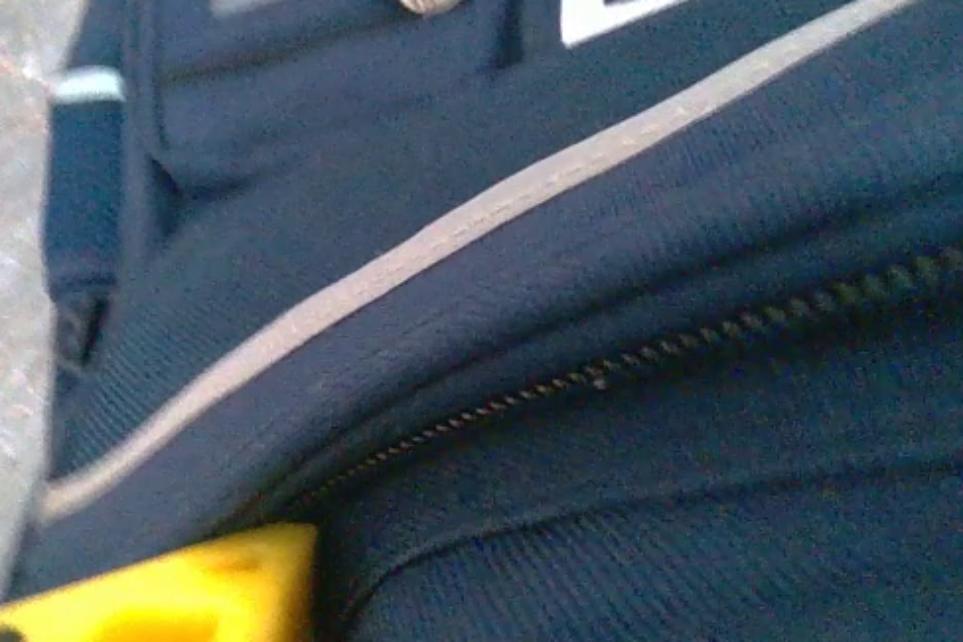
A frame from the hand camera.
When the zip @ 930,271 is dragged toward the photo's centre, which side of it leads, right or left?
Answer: left
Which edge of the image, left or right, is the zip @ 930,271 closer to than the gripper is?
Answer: right
